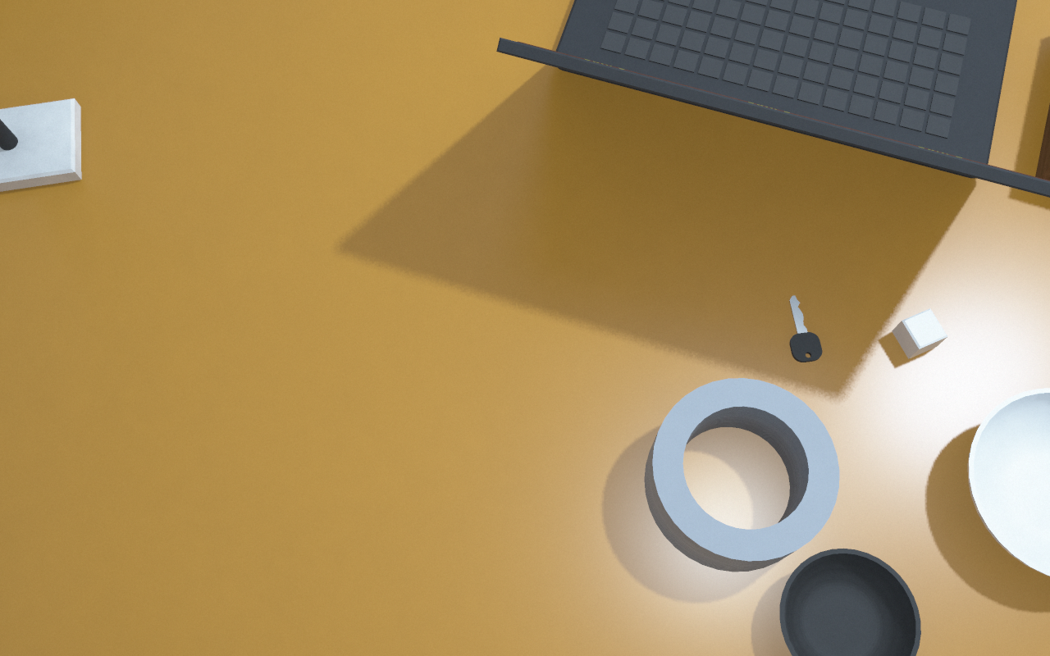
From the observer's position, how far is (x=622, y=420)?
66.9 cm

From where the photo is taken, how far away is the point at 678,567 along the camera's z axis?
0.634 metres

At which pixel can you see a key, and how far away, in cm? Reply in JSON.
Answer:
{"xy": [803, 337], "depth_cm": 68.6}

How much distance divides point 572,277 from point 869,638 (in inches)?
11.88

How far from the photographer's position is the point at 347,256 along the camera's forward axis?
2.341 feet

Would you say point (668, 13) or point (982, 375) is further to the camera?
point (668, 13)

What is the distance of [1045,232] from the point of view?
0.716 meters

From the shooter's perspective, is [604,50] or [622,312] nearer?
[622,312]

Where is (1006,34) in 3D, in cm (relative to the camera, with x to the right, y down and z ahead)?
(36.6, -22.3, 76.3)

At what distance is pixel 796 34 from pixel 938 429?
1.032 feet

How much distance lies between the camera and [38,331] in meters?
0.695

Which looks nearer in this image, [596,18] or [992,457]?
[992,457]

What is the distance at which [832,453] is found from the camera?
2.003 ft

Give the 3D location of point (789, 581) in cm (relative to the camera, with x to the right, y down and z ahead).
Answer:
(16.0, 15.4, 60.7)

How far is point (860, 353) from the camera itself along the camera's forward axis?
0.684m

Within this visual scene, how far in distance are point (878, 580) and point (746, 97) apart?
0.355 meters

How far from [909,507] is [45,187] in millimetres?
645

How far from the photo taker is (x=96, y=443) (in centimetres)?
66.6
